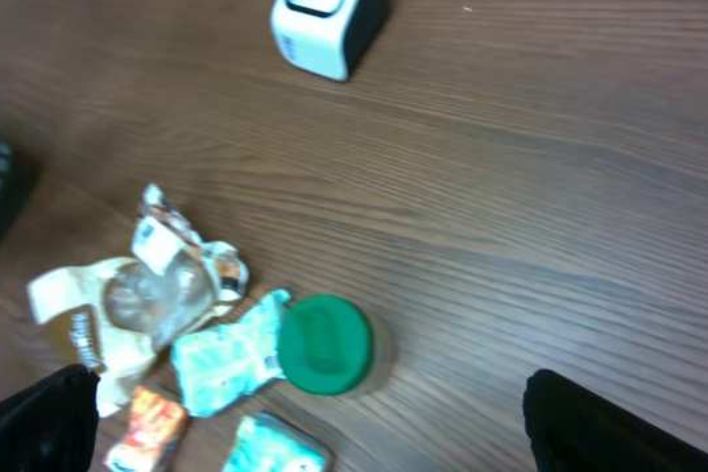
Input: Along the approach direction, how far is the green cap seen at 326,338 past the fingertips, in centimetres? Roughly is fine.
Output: 16
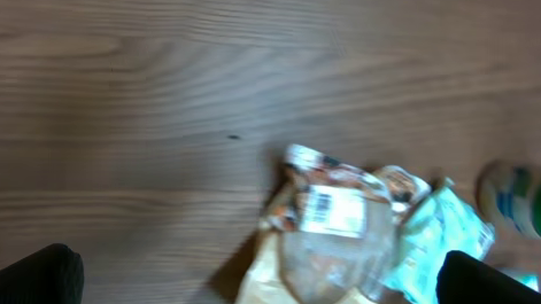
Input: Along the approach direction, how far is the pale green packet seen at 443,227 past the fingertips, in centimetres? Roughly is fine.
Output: 20
